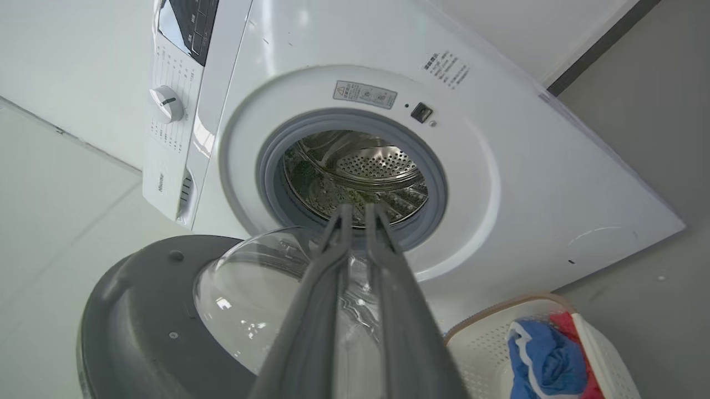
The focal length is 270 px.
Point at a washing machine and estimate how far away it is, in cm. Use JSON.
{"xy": [334, 101], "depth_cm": 37.9}
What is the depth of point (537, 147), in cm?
35.3
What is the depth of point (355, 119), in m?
0.391
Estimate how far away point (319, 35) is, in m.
0.309
